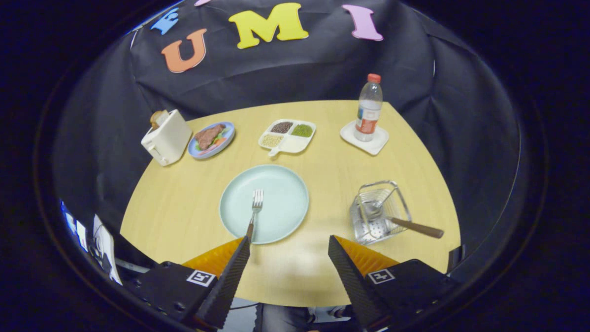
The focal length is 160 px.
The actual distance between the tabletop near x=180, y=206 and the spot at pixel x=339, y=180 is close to 44cm.
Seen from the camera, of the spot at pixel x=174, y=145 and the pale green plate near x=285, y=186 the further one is the spot at pixel x=174, y=145.
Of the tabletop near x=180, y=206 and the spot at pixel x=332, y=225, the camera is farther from the tabletop near x=180, y=206.
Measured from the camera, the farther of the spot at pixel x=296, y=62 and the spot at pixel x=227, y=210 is the spot at pixel x=296, y=62.
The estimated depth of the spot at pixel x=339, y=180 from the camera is 36cm.
